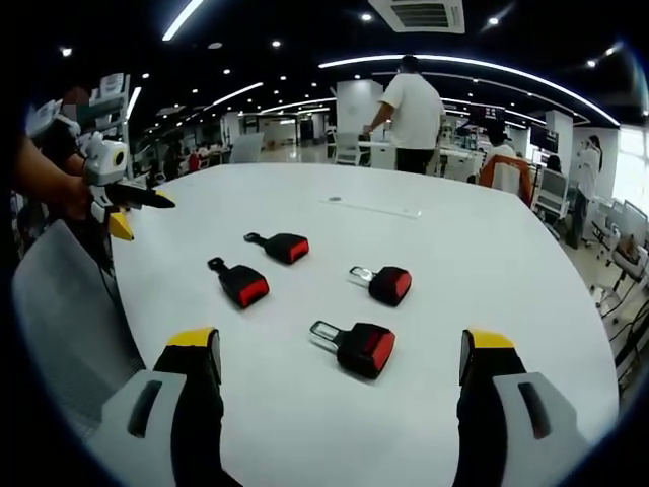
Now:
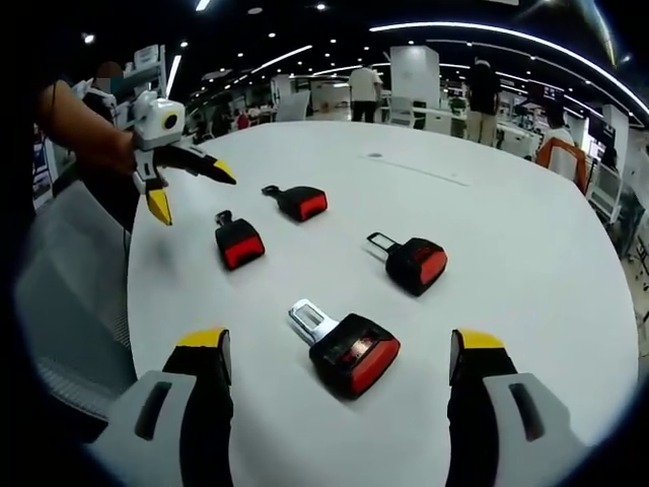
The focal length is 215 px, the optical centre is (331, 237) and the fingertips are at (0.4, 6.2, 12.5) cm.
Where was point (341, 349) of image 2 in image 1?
[360, 345]
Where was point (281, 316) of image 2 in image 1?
[303, 336]
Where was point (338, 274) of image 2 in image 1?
[334, 300]
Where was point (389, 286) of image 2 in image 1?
[373, 303]
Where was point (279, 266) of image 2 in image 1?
[284, 300]
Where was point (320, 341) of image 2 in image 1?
[344, 343]
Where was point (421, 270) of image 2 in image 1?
[396, 287]
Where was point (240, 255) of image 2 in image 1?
[251, 295]
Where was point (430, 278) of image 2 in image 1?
[402, 293]
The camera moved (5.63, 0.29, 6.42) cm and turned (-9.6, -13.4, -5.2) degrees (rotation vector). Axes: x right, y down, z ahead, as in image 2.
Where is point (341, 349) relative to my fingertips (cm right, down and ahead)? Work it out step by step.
Same point in image 1: (360, 345)
Lens distortion: small
With the camera's turn undone = (360, 345) rotated by (9.6, 13.4, 5.2) degrees = (401, 312)
Parallax in x = 401 − 341 = 60 px
Pixels from centre = 401 − 331 = 70 px
Depth = (focal length × move right − pixels from centre × move ahead) ÷ parallax = (215 × 5.63 − 70 × 6.42) ÷ 60 = (1210.45 − 449.4) ÷ 60 = 761.05 ÷ 60 = 12.7 cm
Right of the camera ≈ 0.7 cm
Down from the camera ≈ 7.4 cm
From the fingertips = (right, down, depth) − fingertips = (0.7, 7.4, 12.7) − (0.4, 6.2, 12.5) = (0.3, 1.2, 0.2) cm
If I closed now, would that point be between the fingertips? maybe
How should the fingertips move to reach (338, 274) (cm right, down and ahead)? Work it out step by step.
Same point in image 1: (334, 300)
Lens distortion: small
With the camera's turn undone = (334, 300) rotated by (9.6, 13.4, 5.2) degrees = (380, 266)
Parallax in x = 380 − 338 = 42 px
Pixels from centre = 380 − 331 = 49 px
Depth = (focal length × move right − pixels from centre × move ahead) ÷ parallax = (215 × 5.63 − 49 × 6.42) ÷ 42 = (1210.45 − 314.58) ÷ 42 = 895.87 ÷ 42 = 21.3 cm
Right of the camera = (x − centre x) × depth ÷ focal length = (338 − 331) × 21.3 ÷ 215 = 0.7 cm
Down from the camera = (y − centre y) × depth ÷ focal length = (274 − 237) × 21.3 ÷ 215 = 3.7 cm
From the fingertips = (right, down, depth) − fingertips = (0.7, 3.7, 21.3) − (0.4, 6.2, 12.5) = (0.3, -2.5, 8.8) cm
If I closed now, would that point be between the fingertips? no
